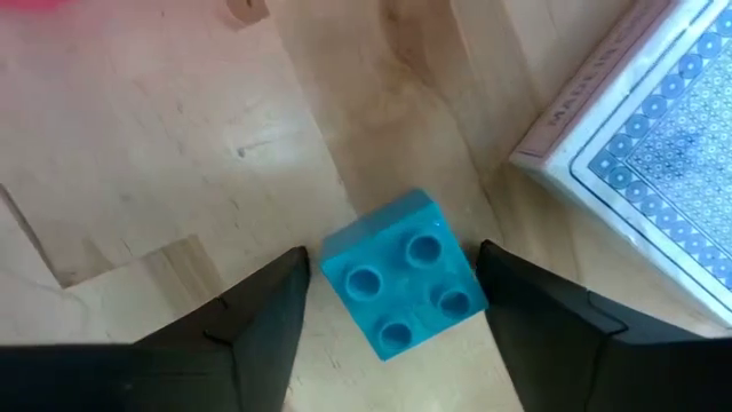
**Question:** Find: distance between gripper tips and the blue card. Use millimeters. Spell it out.
**Answer:** seventy millimetres

**Question:** What is the separation between the fingertips and the small blue brick? Use millimeters. Spell it out.
**Answer:** twenty millimetres

